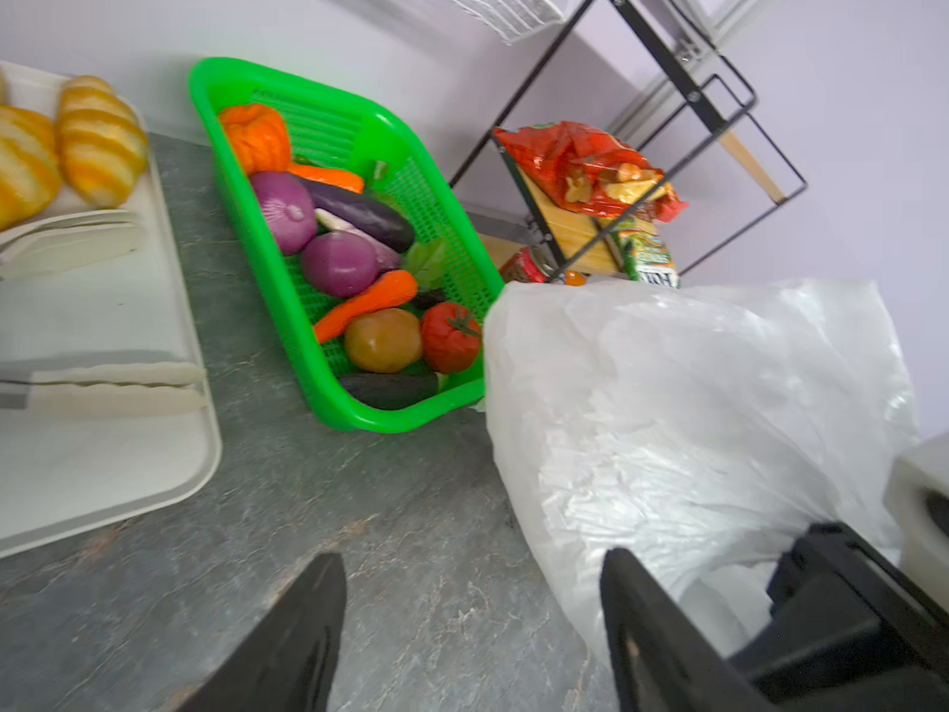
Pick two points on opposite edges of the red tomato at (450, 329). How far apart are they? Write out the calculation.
Real size ≈ 7.4 cm
Opposite edges: (449, 302), (454, 373)
Size in the image = sqrt((454 - 449)^2 + (373 - 302)^2) = 71 px
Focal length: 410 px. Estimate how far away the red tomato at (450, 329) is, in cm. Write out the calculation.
Depth = focal length * real size / size in the image = 410 * 7.4 / 71 = 42.7 cm
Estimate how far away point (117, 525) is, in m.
0.258
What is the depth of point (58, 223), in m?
0.289
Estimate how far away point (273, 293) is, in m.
0.338
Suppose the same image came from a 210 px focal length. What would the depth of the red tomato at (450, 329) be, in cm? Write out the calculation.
Depth = focal length * real size / size in the image = 210 * 7.4 / 71 = 21.9 cm
